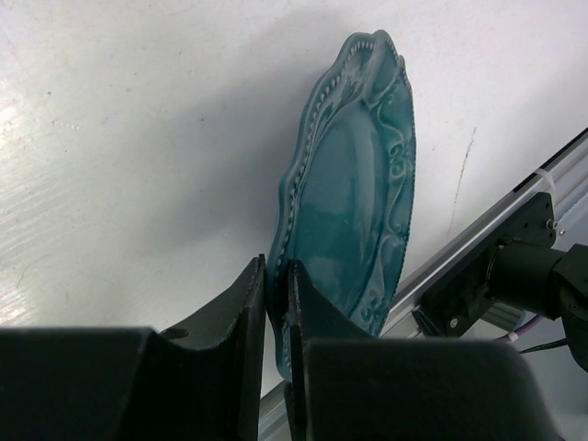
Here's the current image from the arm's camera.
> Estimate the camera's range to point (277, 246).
Maybe 14.2 centimeters.
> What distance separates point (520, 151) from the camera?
36.2 centimeters, roughly.
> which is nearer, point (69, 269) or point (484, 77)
Point (69, 269) is nearer.
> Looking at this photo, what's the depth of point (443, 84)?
Point (443, 84) sits about 29.4 centimeters away.
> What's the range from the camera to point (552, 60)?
Around 35.9 centimeters.
